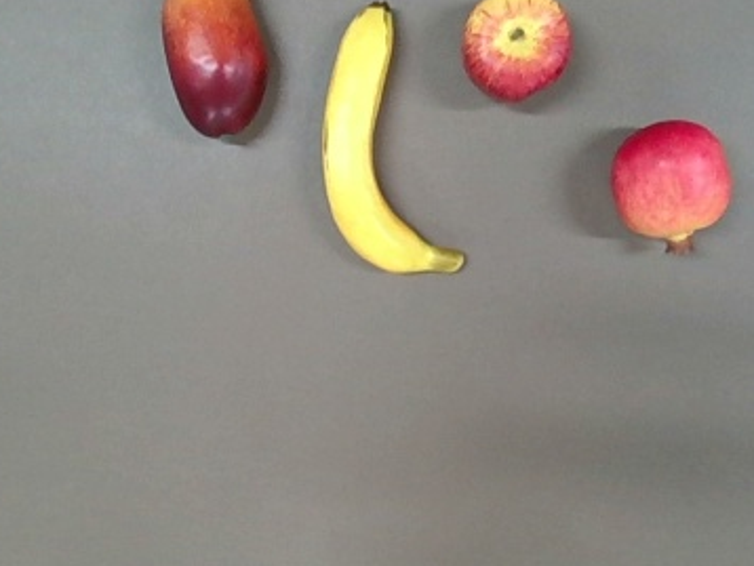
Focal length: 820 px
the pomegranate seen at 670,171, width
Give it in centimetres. ~7.7 centimeters
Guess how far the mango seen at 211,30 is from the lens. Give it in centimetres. ~53.4 centimeters
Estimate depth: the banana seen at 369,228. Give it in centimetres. ~56.8 centimeters
